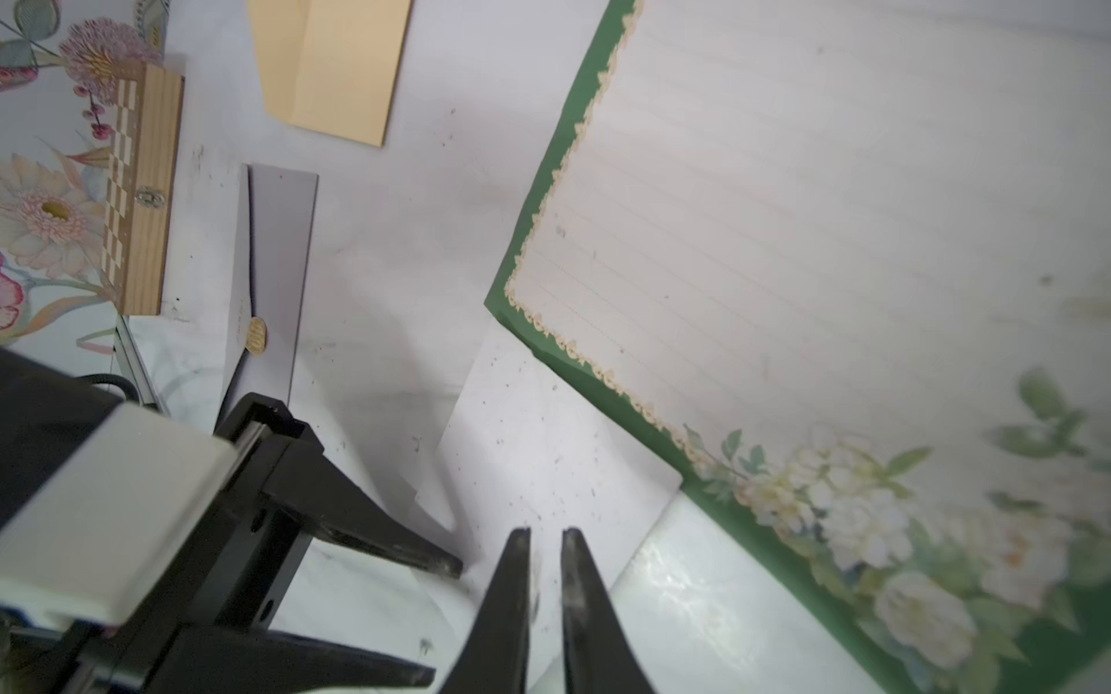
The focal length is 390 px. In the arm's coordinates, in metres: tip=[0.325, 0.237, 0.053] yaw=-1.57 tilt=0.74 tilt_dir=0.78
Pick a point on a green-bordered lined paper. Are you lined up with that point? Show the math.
Green-bordered lined paper: pixel (782, 209)
Going straight down, the gripper lands at: (613, 499)
Gap right in the picture ≈ 0.050 m
Gap up in the picture ≈ 0.082 m
Picture right, in the arm's axes = (cos(yaw), sin(yaw)) = (cos(-1.57), sin(-1.57)) = (0.001, -1.000)
Picture up, in the arm's axes = (-sin(yaw), cos(yaw)) = (1.000, 0.001)
Move = gap right × picture right + gap up × picture up = 0.050 × (0.001, -1.000) + 0.082 × (1.000, 0.001) = (0.082, -0.050) m
New position = tip + move = (0.325, 0.237) + (0.082, -0.050) = (0.407, 0.187) m
Distance to move = √(0.082² + (-0.050)²) = 0.096 m
Lined up (within 0.02 m)? 0.096 ≥ 0.02, so no
